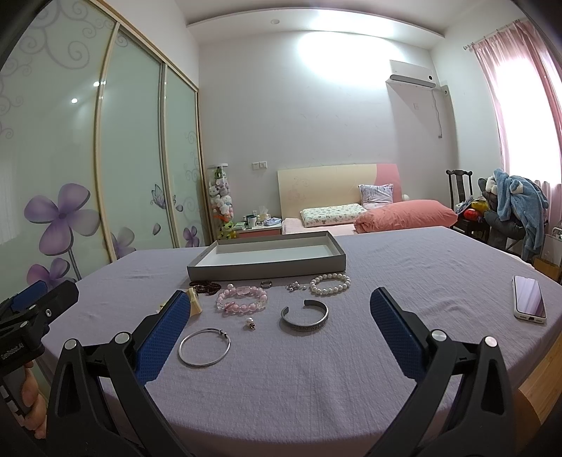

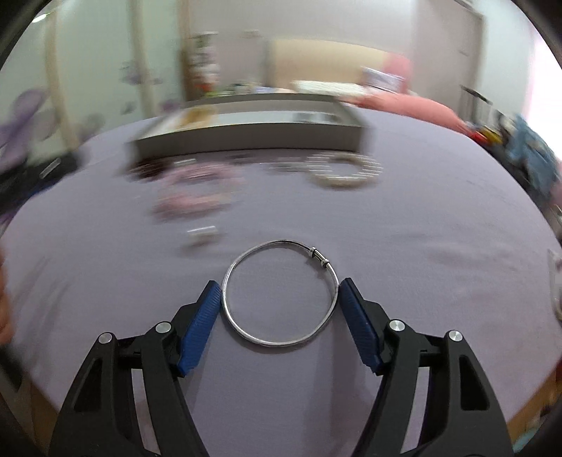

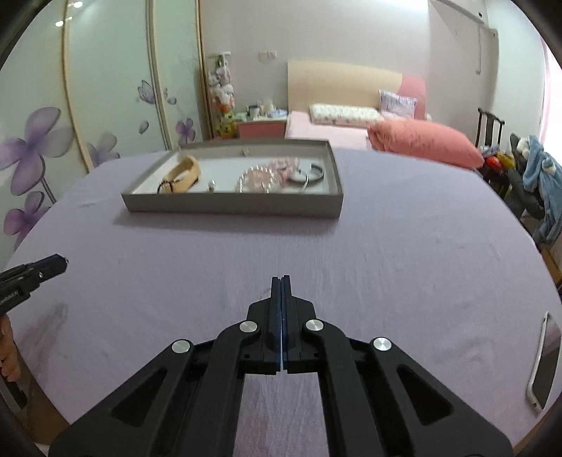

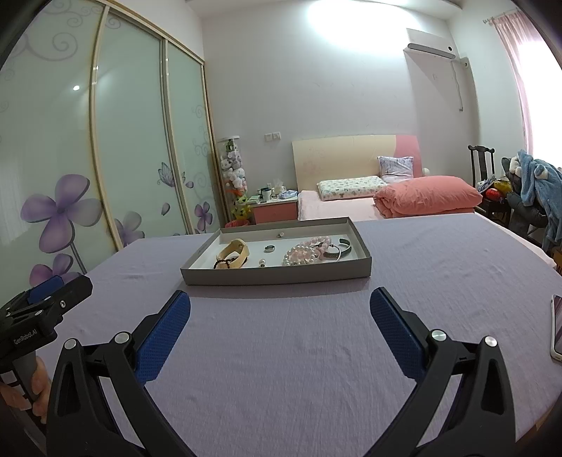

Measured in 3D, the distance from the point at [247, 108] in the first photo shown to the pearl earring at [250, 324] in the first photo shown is 2.58 m.
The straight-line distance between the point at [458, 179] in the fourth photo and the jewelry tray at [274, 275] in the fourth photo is 1.50 m.
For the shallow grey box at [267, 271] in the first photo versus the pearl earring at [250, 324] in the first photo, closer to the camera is the pearl earring.
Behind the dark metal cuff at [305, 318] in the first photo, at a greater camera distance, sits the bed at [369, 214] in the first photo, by 1.13 m.
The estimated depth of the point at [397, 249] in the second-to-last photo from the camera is 0.22 m.
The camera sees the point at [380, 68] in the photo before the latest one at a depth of 1.57 m.
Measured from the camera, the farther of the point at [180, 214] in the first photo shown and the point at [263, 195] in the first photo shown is the point at [263, 195] in the first photo shown.
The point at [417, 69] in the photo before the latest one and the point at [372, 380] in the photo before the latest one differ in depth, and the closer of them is the point at [372, 380] in the photo before the latest one.
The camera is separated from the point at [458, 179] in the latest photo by 1.08 m.
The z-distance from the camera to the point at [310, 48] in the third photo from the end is 1.55 m.
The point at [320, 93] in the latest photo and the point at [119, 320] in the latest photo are 2.48 m apart.
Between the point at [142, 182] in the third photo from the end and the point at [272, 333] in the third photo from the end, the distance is 0.22 m.
